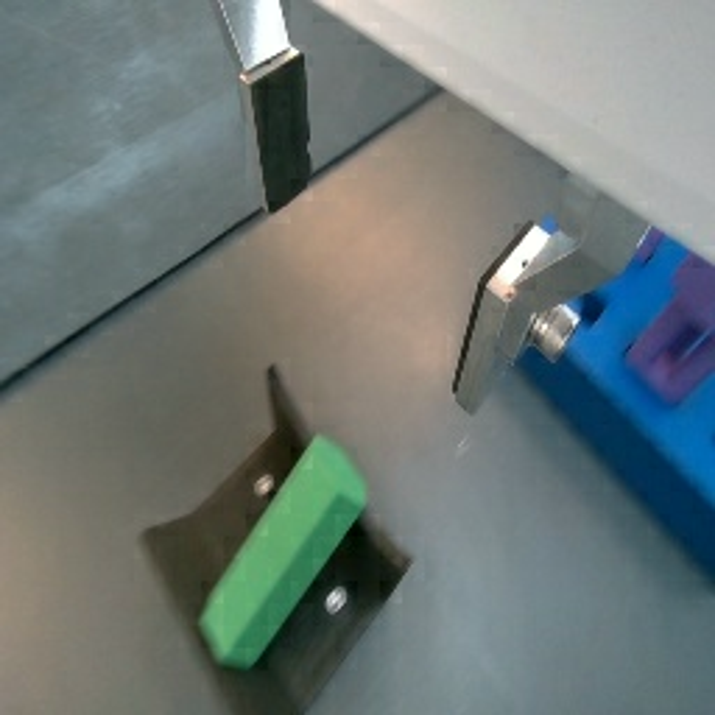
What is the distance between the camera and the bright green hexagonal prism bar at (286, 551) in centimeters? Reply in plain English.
That's 22.7 cm.
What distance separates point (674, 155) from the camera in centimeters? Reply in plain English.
That's 6.3 cm.
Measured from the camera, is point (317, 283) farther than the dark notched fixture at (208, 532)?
yes
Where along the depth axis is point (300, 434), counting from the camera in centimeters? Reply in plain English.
26.9 cm, roughly.
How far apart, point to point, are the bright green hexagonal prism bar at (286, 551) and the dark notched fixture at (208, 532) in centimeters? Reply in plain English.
That's roughly 8.9 cm.
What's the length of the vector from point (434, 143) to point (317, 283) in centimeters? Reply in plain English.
Best guess: 19.9 cm.
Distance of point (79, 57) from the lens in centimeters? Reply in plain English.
Estimated at 33.3 cm.
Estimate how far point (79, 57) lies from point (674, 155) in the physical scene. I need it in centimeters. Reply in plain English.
Around 40.1 cm, point to point.
